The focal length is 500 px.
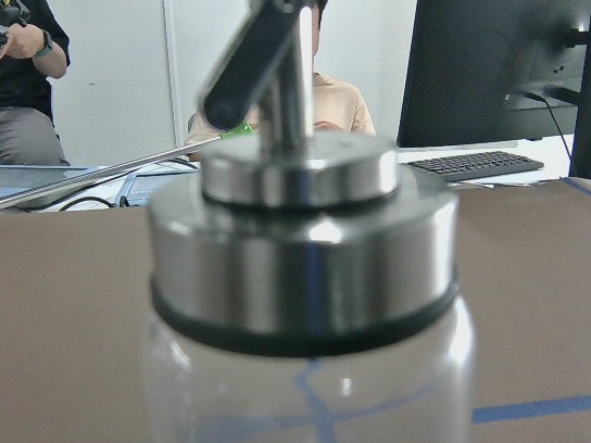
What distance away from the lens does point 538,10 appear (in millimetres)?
731

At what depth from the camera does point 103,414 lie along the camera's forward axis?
0.27m

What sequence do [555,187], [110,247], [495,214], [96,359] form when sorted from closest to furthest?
[96,359] < [110,247] < [495,214] < [555,187]

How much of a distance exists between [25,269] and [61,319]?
4.42 inches

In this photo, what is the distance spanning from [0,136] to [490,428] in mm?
1462

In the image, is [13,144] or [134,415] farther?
[13,144]

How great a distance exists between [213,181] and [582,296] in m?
0.30

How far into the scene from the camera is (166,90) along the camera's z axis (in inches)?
92.65

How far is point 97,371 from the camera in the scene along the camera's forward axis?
1.014 feet

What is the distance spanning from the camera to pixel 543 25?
744mm

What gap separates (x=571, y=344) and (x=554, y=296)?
6.9 cm

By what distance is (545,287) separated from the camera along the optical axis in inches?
16.02

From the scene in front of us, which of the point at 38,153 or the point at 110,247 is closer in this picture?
the point at 110,247

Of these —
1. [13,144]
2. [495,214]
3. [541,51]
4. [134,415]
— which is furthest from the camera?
[13,144]

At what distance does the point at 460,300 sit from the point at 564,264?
0.434 ft

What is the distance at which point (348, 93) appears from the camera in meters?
1.51

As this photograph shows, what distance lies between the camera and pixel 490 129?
0.79m

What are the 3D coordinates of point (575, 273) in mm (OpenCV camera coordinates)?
(240, 44, 430)

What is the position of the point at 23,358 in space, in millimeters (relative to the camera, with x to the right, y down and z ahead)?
(-174, 88, 322)

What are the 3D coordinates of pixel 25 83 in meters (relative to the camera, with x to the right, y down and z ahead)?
(-0.831, -0.427, 1.542)

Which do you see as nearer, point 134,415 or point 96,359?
point 134,415

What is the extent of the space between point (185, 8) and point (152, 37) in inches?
7.82

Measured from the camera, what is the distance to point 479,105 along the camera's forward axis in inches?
30.15
